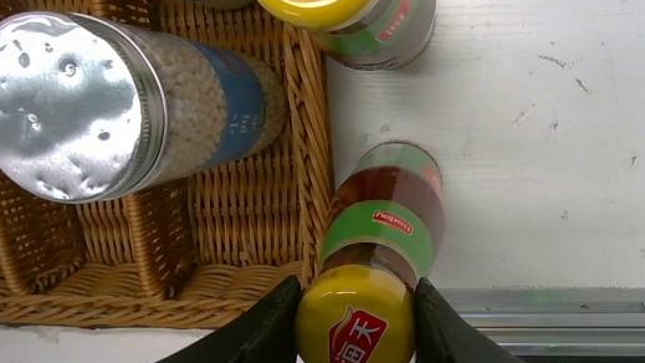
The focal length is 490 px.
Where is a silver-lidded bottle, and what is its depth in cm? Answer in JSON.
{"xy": [101, 110], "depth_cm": 14.3}
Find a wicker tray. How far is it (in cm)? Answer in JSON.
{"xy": [182, 254], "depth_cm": 30.4}
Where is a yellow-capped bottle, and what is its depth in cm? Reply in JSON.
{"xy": [356, 322], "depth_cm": 12.5}
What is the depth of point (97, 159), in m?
0.148
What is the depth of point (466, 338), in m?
0.096
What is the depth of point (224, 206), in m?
0.311
